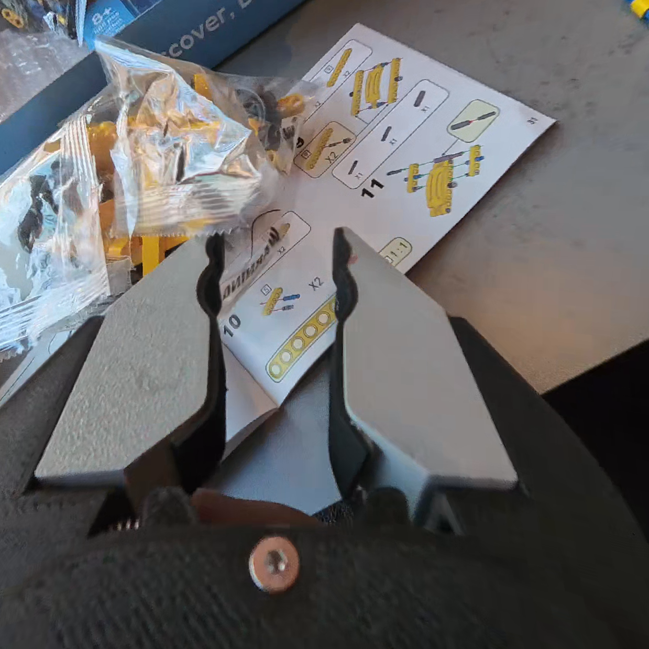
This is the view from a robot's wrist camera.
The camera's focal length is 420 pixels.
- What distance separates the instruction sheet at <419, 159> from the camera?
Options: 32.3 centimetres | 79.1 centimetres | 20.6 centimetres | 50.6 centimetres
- 20.6 centimetres
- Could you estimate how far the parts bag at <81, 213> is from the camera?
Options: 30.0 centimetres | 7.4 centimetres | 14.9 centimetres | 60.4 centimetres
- 14.9 centimetres
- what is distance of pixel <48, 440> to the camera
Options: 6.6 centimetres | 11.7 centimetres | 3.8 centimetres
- 6.6 centimetres
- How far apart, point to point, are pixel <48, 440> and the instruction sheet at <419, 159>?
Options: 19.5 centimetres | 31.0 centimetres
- 19.5 centimetres
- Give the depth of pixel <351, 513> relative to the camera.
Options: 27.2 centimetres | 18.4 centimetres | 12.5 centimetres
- 18.4 centimetres
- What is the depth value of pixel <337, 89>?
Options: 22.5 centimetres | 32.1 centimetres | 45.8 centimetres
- 22.5 centimetres
